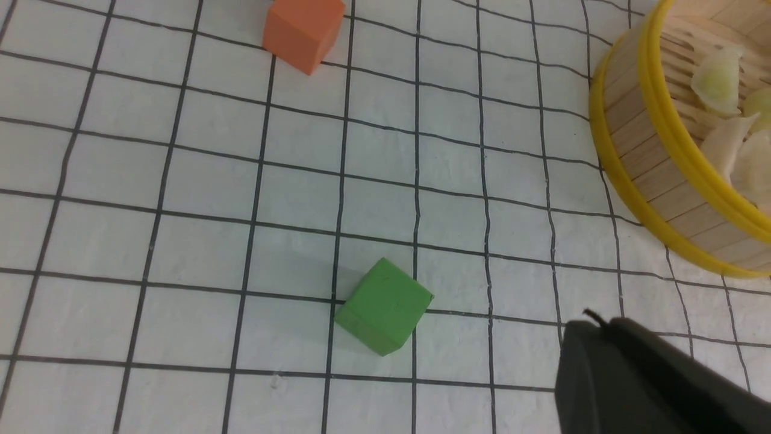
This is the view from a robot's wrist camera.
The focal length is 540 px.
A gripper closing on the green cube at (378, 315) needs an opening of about 1.4 inches.
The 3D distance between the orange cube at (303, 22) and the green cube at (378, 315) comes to 7.1 inches.
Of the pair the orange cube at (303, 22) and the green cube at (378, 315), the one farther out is the orange cube.
